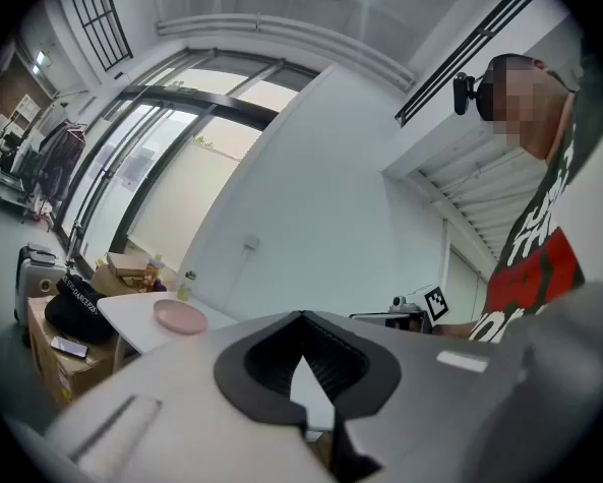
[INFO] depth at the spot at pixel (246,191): 1047 mm
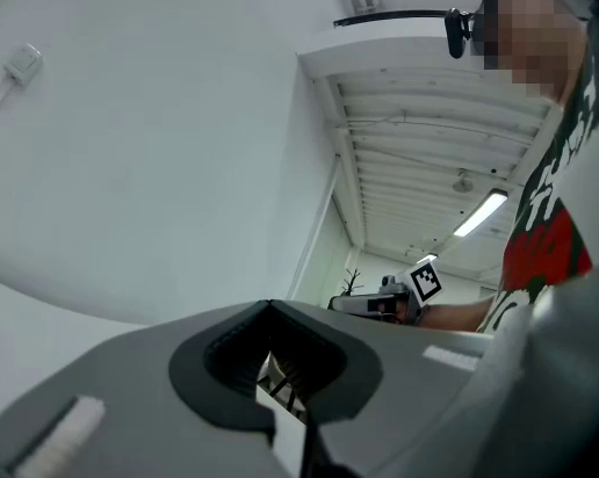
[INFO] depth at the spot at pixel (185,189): 534 mm
